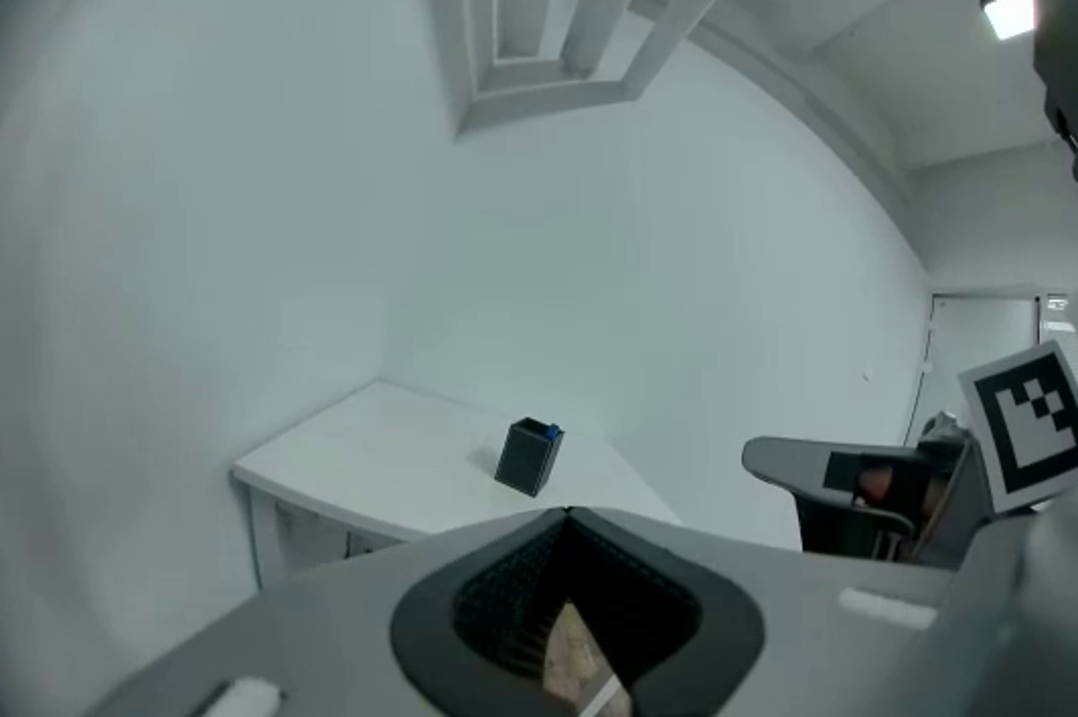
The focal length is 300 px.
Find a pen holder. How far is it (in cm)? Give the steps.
Position in the image: (531, 456)
Opposite edges: (503, 448), (551, 463)
Size in pixels = sqrt((551 - 503)**2 + (463 - 448)**2) = 50 px
True size ~ 9.7 cm
Distance = focal length * true size / size in pixels = 300 * 9.7 / 50 = 58.2 cm
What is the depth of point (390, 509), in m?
0.370
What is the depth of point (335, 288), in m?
0.503
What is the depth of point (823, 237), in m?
1.182
